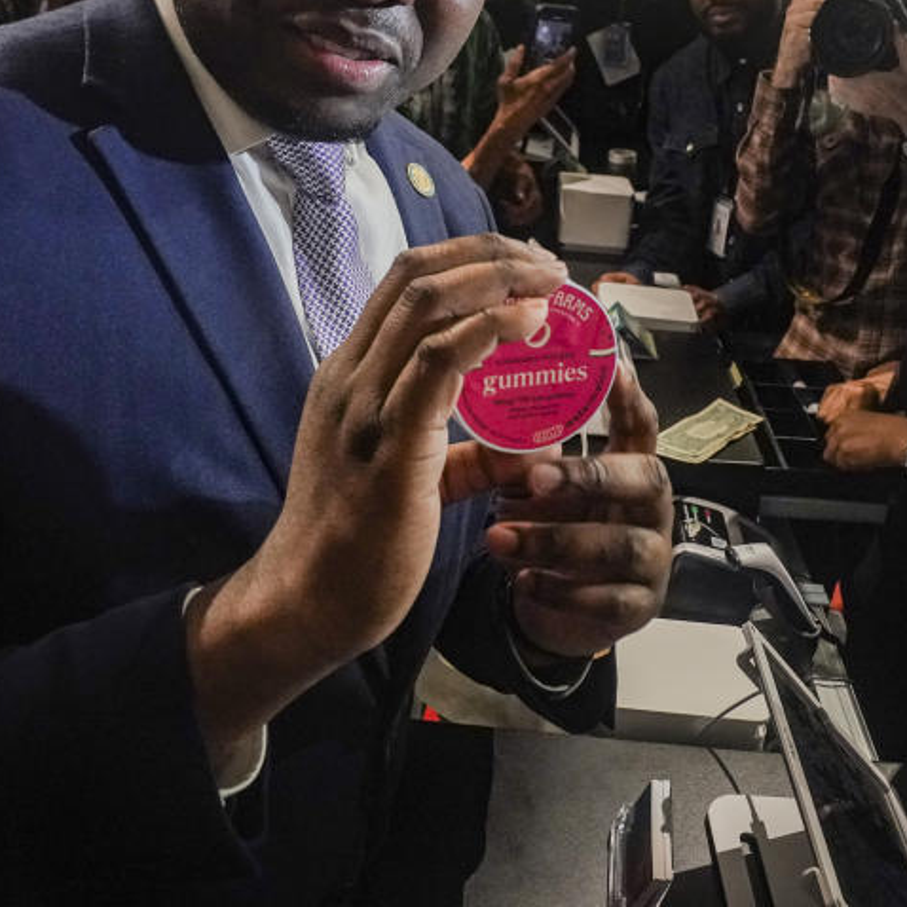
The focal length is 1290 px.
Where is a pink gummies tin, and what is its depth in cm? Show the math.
Pixel: (543, 378)
Edges: (481, 443), (608, 314)
Size in pixels = √((608 − 481)² + (443 − 314)²) = 181 px
Actual size ≈ 8.7 cm
Depth = focal length × actual size ÷ size in pixels = 1290 × 8.7 ÷ 181 = 62.0 cm
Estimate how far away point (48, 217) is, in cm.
58.6
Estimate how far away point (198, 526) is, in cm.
60.0
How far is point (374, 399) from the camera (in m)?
0.504
